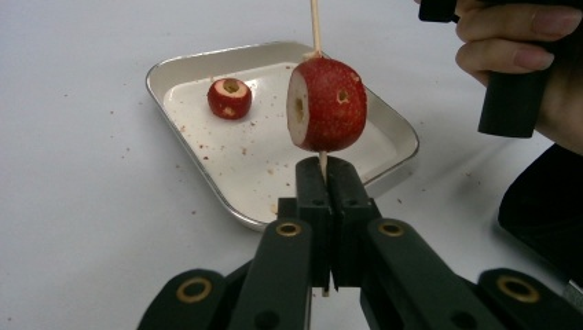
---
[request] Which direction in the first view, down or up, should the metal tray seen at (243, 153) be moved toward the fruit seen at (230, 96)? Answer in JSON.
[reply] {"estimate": "up"}
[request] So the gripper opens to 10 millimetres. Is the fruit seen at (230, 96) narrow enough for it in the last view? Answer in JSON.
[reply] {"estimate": false}
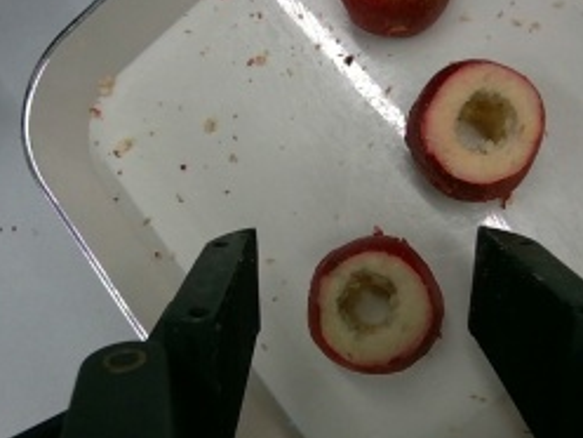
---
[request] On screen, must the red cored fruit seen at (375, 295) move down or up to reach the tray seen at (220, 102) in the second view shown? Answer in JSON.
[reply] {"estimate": "up"}
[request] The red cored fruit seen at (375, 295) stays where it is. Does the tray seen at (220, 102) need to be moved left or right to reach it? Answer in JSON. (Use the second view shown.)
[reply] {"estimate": "right"}
